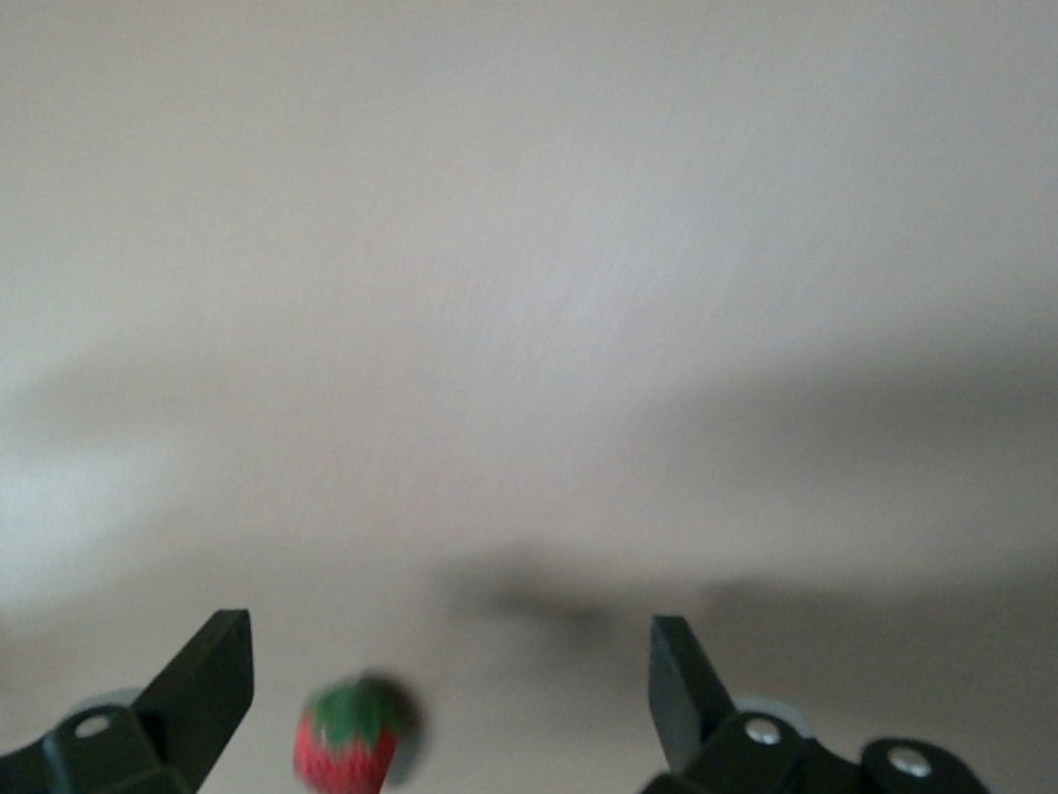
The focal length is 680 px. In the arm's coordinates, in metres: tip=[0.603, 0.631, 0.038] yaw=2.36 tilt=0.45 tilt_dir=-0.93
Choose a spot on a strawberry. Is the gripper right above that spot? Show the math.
Strawberry: pixel (351, 724)
Where the gripper would land: (520, 578)
Error right in the picture ≈ -0.053 m
Error up in the picture ≈ -0.051 m
Picture right, in the arm's axes = (cos(yaw), sin(yaw)) = (cos(2.36), sin(2.36)) = (-0.710, 0.704)
Picture up, in the arm's axes = (-sin(yaw), cos(yaw)) = (-0.704, -0.710)
Move = error right × picture right + error up × picture up = -0.053 × (-0.710, 0.704) + (-0.051) × (-0.704, -0.710) = (0.074, -0.001) m
Goal = tip + move = (0.603, 0.631) + (0.074, -0.001) = (0.677, 0.630) m
Length of the move = √(0.074² + (-0.001)²) = 0.074 m
Lined up (within 0.02 m)? 0.074 ≥ 0.02, so no
